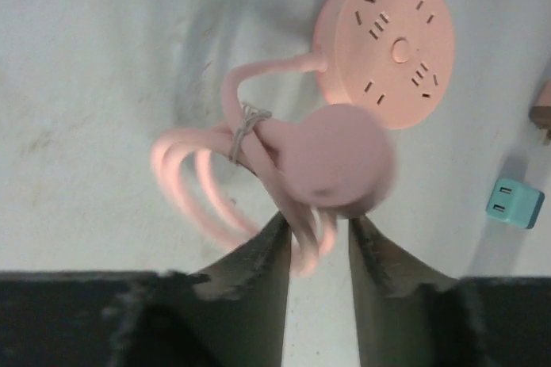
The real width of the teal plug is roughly 5 centimeters.
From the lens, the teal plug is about 32 centimeters away.
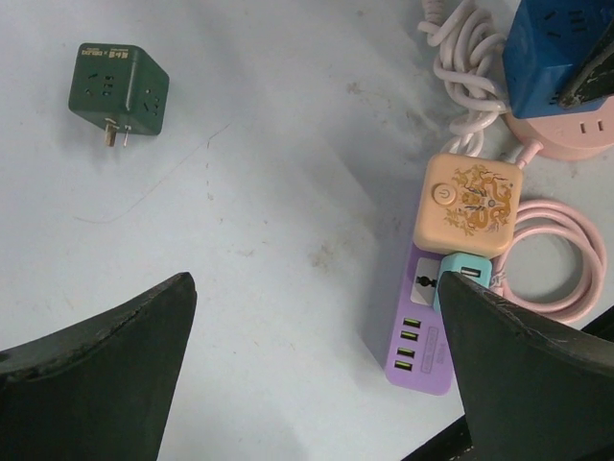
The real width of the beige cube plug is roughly 5 centimeters.
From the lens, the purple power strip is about 30 centimeters away.
